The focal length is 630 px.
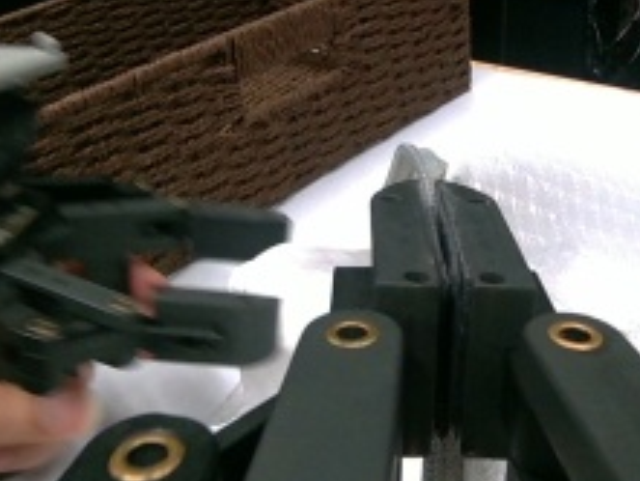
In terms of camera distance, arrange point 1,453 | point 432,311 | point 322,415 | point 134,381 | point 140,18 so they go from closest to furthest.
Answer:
point 322,415 → point 432,311 → point 1,453 → point 134,381 → point 140,18

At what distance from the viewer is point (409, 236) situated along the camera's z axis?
9.3 cm

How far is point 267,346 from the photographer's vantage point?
19.4 centimetres

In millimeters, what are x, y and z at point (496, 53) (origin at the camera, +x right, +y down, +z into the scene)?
(426, -449, 1463)

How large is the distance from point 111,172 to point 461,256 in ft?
0.921

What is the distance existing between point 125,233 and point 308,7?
0.204 metres

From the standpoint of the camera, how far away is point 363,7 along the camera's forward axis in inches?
15.95

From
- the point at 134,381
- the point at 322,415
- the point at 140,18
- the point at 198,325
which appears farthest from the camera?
the point at 140,18

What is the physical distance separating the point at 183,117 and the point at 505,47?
4.161 ft

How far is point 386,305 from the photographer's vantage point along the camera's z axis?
0.081 m

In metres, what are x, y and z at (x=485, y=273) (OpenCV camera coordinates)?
(0.022, 0.004, 0.082)

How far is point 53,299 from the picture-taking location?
18.7cm

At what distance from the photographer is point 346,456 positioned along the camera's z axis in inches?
2.14

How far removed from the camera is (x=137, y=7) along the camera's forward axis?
1.863 ft

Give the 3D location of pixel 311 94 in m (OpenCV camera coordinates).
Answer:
(-0.005, -0.095, 0.405)

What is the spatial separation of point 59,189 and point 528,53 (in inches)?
57.80

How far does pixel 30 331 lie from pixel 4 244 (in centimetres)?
3.8

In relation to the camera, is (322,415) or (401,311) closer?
(322,415)

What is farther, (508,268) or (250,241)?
(250,241)

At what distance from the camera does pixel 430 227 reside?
9.7 centimetres

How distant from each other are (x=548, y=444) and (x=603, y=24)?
6.293 ft

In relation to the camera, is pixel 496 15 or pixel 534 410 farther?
pixel 496 15

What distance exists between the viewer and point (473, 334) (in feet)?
0.259
